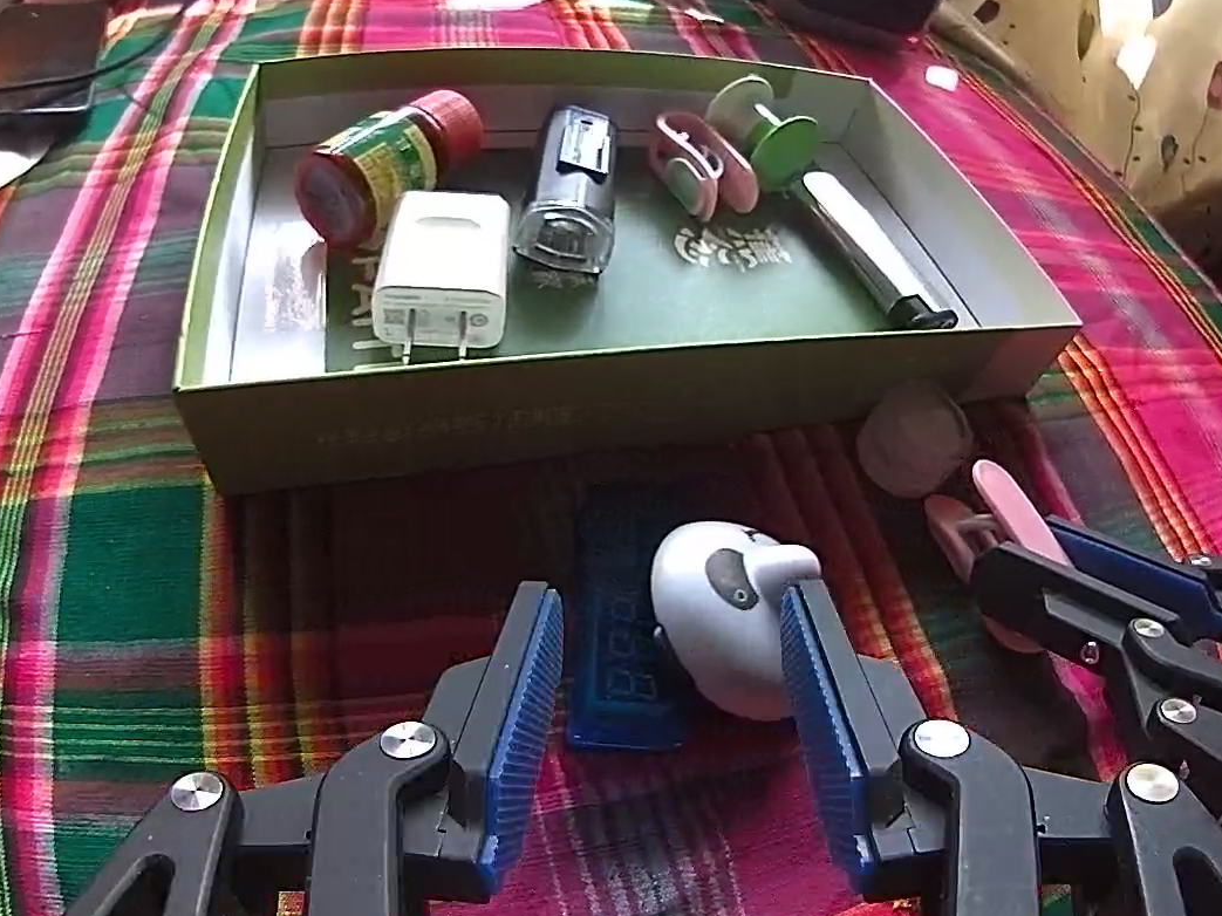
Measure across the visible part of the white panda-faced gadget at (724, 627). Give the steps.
Physical size ≈ 3.4 cm
Edges: (708, 701), (746, 528)
Size in pixels = √((746 − 708)² + (701 − 528)²) = 177 px
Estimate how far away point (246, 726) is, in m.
0.11
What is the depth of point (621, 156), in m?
0.25
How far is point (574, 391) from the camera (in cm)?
14.6
